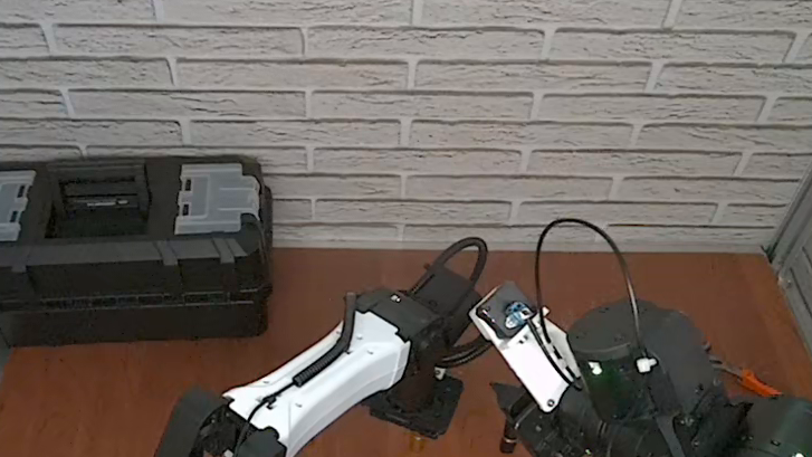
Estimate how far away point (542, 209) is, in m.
1.223
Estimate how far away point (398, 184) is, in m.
1.189
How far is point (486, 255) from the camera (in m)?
0.886
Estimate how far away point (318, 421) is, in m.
0.644
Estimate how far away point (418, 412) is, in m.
0.872
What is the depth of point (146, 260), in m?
0.985
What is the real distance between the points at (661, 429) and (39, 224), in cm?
80.2
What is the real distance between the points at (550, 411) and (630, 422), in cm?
10.3
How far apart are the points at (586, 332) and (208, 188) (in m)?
0.671
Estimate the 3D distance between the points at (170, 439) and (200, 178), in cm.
53.6
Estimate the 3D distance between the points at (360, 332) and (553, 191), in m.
0.613
